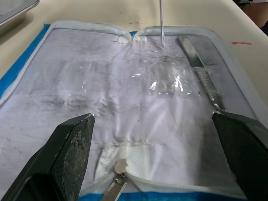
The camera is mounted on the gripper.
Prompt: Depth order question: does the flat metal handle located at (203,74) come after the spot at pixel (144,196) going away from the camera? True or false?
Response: True.

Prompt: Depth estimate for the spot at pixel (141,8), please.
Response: It's about 259 mm away.

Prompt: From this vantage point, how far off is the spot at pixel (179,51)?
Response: 163 mm from the camera.

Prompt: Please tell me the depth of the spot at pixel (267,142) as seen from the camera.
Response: Roughly 61 mm.

